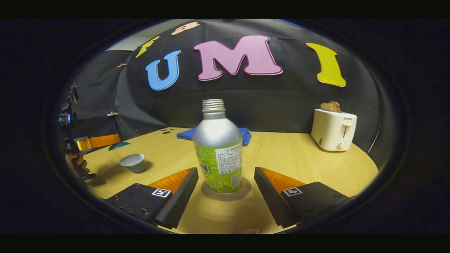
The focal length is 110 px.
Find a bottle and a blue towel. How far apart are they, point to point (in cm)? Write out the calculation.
Bottle: at (218, 137), depth ≈ 13.5 cm
Blue towel: at (186, 134), depth ≈ 50.8 cm
Difference across the image ≈ 17.7 cm
Depth difference = 50.8 − 13.5 = 37.3 cm
Distance = √(difference across the image² + depth difference²) = √(17.7² + 37.3²) = 41.3 cm
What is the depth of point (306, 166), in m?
0.216
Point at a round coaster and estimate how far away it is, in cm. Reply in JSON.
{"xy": [236, 195], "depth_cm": 17.2}
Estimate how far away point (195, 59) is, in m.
0.433
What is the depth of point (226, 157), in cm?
14.2
